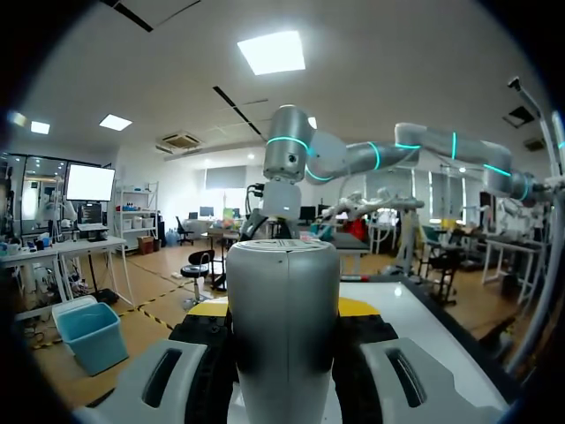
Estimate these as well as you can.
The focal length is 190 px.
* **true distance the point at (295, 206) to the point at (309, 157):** 0.14 m
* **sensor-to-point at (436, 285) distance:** 1.86 m
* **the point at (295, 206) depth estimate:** 0.38 m
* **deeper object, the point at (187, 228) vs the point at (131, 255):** the point at (187, 228)
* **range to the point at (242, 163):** 5.16 m
